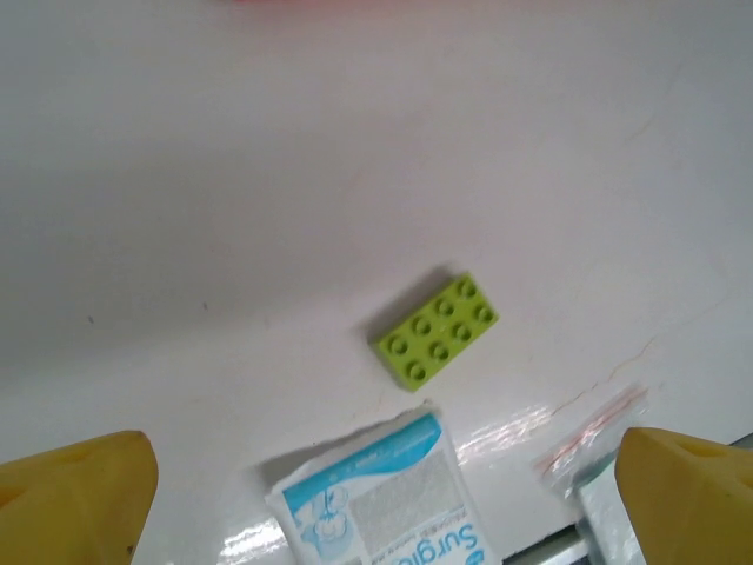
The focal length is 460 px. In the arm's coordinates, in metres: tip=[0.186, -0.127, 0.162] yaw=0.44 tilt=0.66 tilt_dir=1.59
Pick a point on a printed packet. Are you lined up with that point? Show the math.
Printed packet: at (373, 494)
Spot straight below the gripper: (295, 392)
Offset right in the picture ~ 0.039 m
Offset up in the picture ~ -0.051 m
Picture right, in the arm's axes = (cos(yaw), sin(yaw)) = (cos(0.44), sin(0.44)) = (0.905, 0.426)
Picture up, in the arm's axes = (-sin(yaw), cos(yaw)) = (-0.426, 0.905)
Move = offset right * picture right + offset up * picture up = 0.039 * (0.905, 0.426) + (-0.051) * (-0.426, 0.905) = (0.057, -0.030) m
New position = tip + move = (0.186, -0.127) + (0.057, -0.030) = (0.243, -0.157) m
Distance to move = sqrt(0.057**2 + (-0.030)**2) = 0.064 m
Lined up (within 0.02 m)? 0.064 >= 0.02, so no
